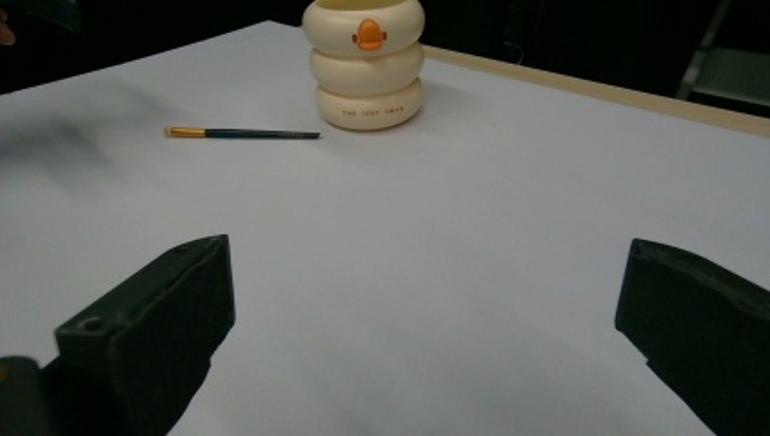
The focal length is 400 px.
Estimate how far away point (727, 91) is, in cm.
133.2
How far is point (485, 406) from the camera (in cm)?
16.8
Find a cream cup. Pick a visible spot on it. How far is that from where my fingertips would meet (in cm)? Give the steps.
Where the fingertips would meet: at (415, 241), depth ≈ 11.2 cm
Cream cup: at (349, 31), depth ≈ 29.7 cm
Forward = object depth - fingertip depth = 29.7 - 11.2 = 18.5 cm
Right of the fingertips ≈ -3.5 cm
Down from the fingertips ≈ -14.7 cm
Distance = sqrt(forward^2 + right^2 + down^2) = sqrt(18.5^2 + (-3.5)^2 + (-14.7)^2) = 23.9 cm
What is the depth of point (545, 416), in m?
0.163
